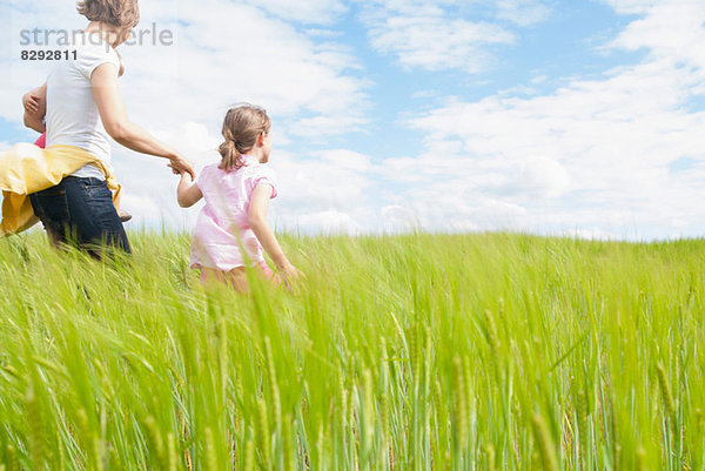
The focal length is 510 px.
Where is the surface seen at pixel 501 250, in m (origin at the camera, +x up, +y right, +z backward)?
(-0.05, 0.53, -1.81)

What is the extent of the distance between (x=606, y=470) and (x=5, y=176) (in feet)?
7.77

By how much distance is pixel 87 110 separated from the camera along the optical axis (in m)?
2.24

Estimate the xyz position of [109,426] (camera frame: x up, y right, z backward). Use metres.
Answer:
(-0.31, -0.39, -0.82)

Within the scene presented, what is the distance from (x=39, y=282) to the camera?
126cm

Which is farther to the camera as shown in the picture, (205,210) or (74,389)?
(205,210)

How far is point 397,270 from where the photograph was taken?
2391 mm

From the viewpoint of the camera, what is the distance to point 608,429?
96cm

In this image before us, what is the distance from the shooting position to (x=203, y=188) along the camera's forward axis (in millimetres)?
2412

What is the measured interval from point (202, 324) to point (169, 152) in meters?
1.45

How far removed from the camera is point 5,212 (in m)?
2.35

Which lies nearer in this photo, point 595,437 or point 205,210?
point 595,437

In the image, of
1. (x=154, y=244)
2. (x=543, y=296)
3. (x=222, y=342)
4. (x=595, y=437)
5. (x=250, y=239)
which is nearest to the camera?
(x=222, y=342)

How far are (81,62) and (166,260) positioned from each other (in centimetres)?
107

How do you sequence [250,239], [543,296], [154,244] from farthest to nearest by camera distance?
[154,244], [250,239], [543,296]

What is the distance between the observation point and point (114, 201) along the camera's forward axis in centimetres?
251

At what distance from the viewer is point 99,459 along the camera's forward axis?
0.55m

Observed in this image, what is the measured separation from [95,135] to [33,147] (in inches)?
9.8

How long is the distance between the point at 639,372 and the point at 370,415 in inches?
14.8

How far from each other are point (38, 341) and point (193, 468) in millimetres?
474

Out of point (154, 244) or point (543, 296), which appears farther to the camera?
point (154, 244)

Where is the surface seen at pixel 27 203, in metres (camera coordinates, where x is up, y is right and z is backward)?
(0.15, -1.52, -2.40)

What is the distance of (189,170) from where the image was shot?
99.7 inches
